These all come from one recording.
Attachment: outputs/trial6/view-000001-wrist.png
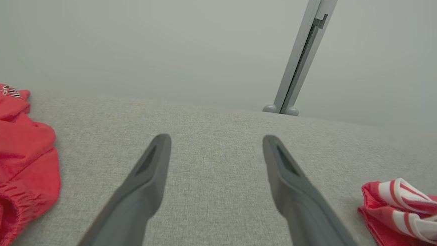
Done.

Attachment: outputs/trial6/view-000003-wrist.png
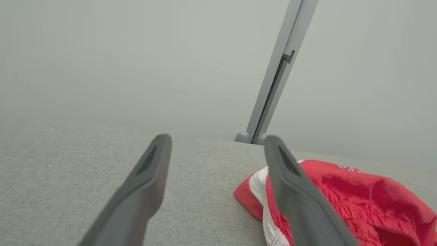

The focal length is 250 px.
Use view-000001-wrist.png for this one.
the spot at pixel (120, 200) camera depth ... 0.072 metres.
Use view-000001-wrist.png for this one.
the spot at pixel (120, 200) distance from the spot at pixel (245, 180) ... 0.191 metres.
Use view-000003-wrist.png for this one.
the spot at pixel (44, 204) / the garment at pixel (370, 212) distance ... 0.302 metres.
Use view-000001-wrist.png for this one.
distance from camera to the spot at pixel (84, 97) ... 0.359 metres.
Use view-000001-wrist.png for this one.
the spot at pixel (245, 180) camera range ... 0.251 metres.
